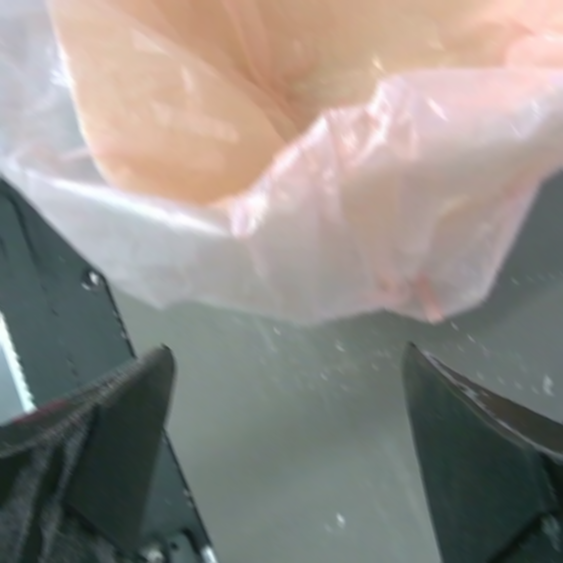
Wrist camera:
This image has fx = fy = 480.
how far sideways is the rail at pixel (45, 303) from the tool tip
0.248 m to the left
